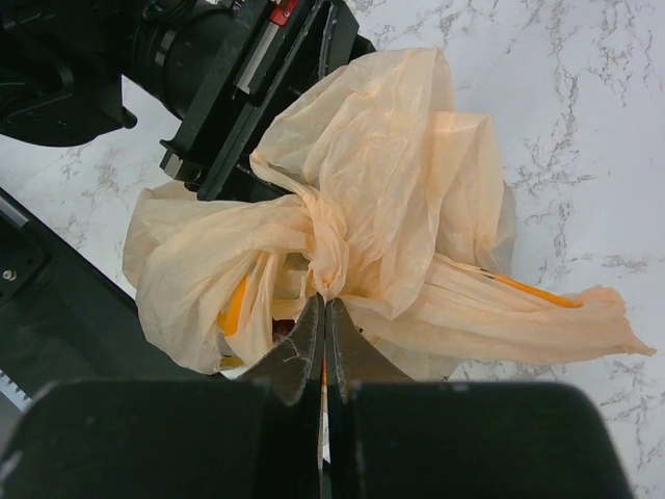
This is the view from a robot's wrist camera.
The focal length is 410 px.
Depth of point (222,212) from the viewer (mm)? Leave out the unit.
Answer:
167
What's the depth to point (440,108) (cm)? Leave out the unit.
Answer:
15.4
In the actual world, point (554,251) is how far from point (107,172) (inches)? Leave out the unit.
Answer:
17.8
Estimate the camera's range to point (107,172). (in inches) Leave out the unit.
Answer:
16.6
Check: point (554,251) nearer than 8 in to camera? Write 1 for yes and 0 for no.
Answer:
0
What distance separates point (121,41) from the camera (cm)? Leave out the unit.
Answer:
19.3
